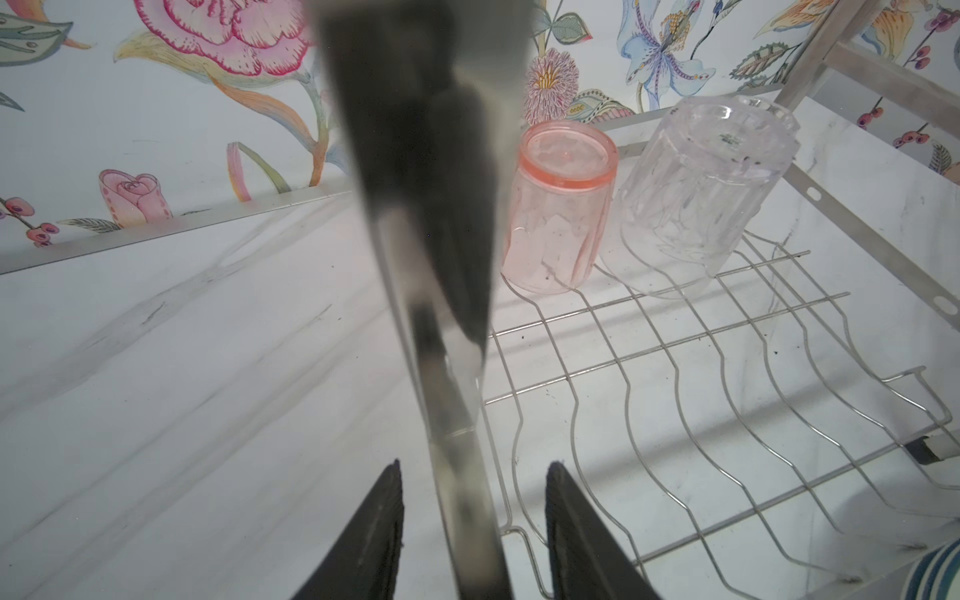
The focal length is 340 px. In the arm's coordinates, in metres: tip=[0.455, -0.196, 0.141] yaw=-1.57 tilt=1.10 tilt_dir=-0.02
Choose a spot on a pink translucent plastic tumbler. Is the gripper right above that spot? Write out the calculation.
Pink translucent plastic tumbler: at (555, 218)
Going straight down, the gripper lands at: (463, 522)
Offset right in the image ≈ 0.046 m
Offset up in the image ≈ 0.123 m
Image right, in the arm's axes = (cos(yaw), sin(yaw)) = (cos(-1.57), sin(-1.57)) = (0.001, -1.000)
Image up, in the arm's axes = (-sin(yaw), cos(yaw)) = (1.000, 0.001)
Move = offset right * image right + offset up * image up = 0.046 * (0.001, -1.000) + 0.123 * (1.000, 0.001) = (0.123, -0.046) m
Goal = tip + move = (0.455, -0.196) + (0.123, -0.046) = (0.578, -0.242) m
Length of the move = sqrt(0.123^2 + (-0.046)^2) = 0.131 m
Lined up (within 0.02 m)? 0.131 >= 0.02, so no
